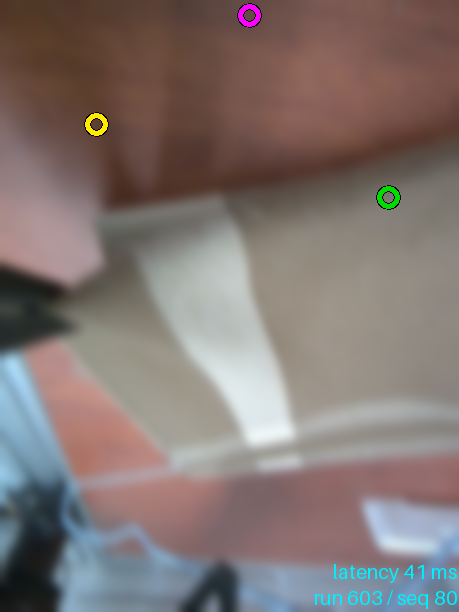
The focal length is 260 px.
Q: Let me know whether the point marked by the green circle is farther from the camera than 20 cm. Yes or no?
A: No
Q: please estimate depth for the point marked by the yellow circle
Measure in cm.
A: 10.3 cm
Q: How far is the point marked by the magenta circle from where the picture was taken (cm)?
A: 8.7 cm
